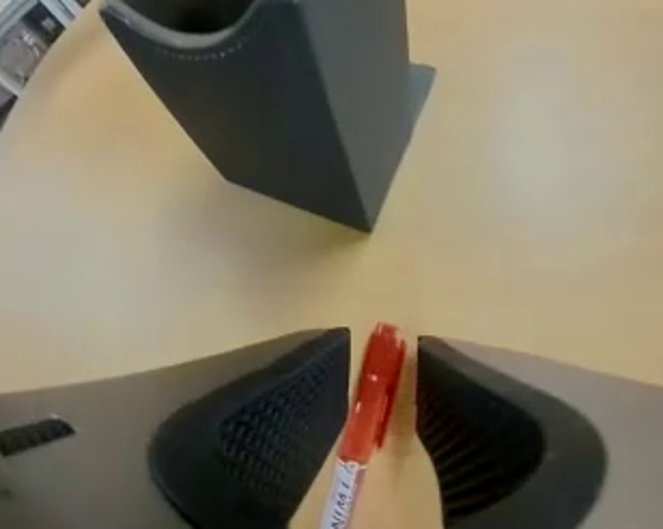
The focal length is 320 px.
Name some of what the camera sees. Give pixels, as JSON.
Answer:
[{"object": "red marker", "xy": [345, 480]}, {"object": "empty holder", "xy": [278, 39]}]

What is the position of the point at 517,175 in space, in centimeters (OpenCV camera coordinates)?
(6.6, -3.0, 10.0)

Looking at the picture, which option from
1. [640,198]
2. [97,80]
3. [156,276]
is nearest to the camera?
[640,198]

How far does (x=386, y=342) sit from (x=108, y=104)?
24.0 centimetres

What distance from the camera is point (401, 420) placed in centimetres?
10.4

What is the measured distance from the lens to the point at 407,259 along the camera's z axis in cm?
10.7

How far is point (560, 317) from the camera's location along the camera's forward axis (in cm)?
8.7

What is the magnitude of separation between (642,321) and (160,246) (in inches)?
7.38

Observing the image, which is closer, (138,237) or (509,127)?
(509,127)

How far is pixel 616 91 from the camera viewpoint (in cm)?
9.1

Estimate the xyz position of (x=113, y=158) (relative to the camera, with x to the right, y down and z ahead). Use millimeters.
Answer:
(-133, -56, 174)

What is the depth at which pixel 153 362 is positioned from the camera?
5.13 inches

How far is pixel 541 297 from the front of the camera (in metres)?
0.091

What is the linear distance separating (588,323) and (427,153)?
0.268ft

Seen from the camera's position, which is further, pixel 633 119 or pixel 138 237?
pixel 138 237

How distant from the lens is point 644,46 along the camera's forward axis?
88mm

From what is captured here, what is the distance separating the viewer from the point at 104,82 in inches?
8.24

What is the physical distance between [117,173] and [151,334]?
0.097m
